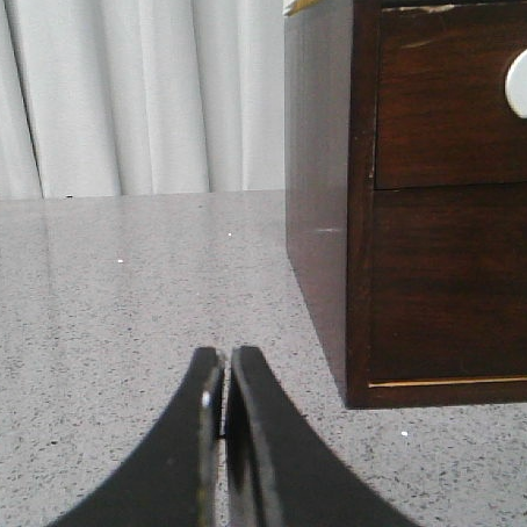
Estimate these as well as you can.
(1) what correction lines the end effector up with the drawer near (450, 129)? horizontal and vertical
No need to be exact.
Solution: Right 10 centimeters, up 2 centimeters
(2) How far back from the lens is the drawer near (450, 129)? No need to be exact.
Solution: 26 centimeters
